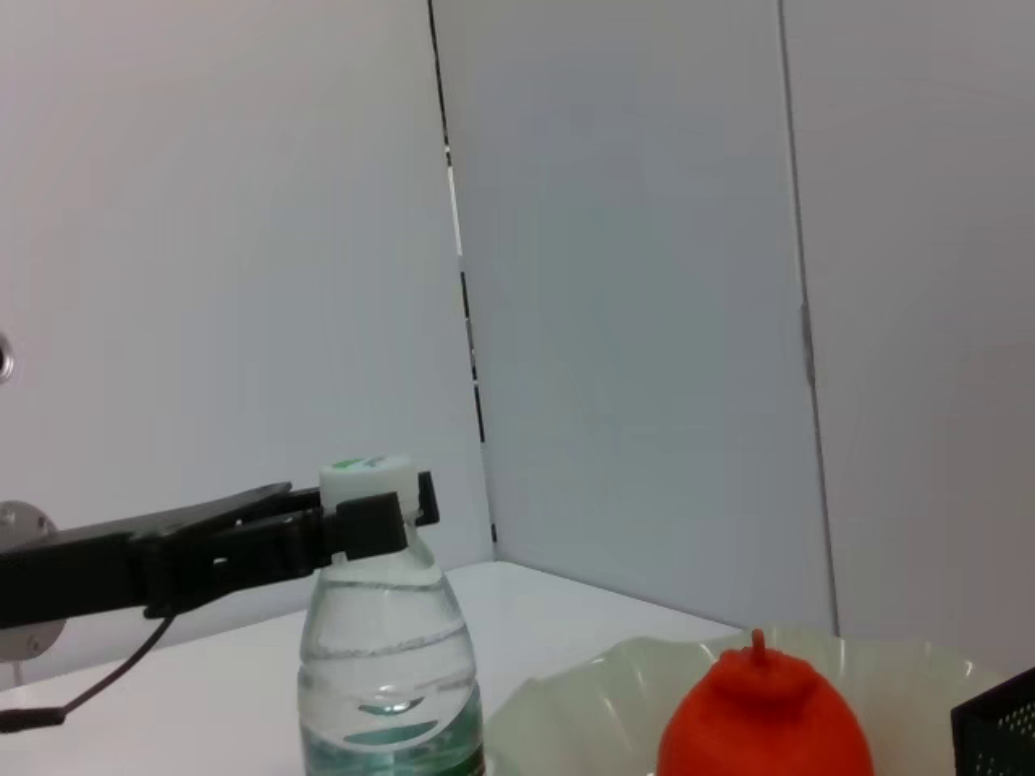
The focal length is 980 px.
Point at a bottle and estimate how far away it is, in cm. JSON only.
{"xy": [390, 681], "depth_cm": 31.3}
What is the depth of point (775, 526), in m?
0.620
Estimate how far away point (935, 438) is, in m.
0.514
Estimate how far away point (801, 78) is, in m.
0.553
